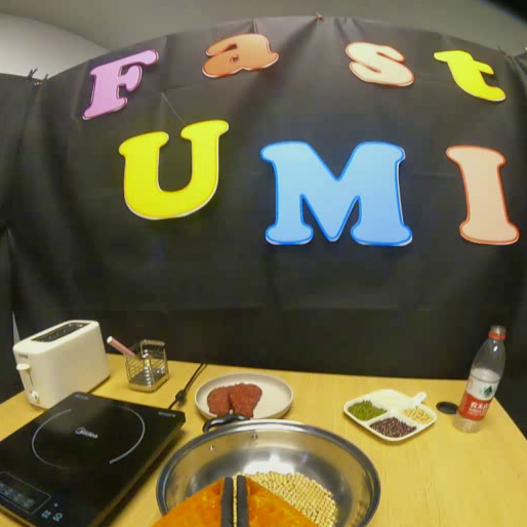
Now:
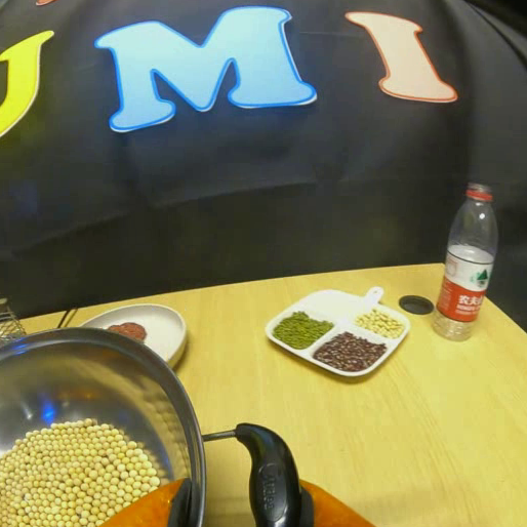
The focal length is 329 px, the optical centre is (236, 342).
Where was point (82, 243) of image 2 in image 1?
[225, 319]
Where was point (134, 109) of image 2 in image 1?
[284, 226]
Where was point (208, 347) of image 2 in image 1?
[304, 409]
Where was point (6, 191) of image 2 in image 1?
[176, 262]
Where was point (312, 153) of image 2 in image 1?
[400, 288]
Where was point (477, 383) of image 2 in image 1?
[468, 458]
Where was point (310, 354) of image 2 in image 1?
[367, 424]
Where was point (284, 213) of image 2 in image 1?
[373, 329]
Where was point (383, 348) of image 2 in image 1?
[415, 428]
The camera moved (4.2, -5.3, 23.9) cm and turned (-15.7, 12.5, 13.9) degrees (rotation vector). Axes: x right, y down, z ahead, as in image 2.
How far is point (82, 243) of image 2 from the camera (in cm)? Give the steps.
Same point in image 1: (225, 319)
Lens distortion: too large to triangulate
Estimated depth ~ 56.5 cm
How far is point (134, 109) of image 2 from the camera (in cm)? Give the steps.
Same point in image 1: (284, 226)
Lens distortion: too large to triangulate
Estimated depth ~ 40.4 cm
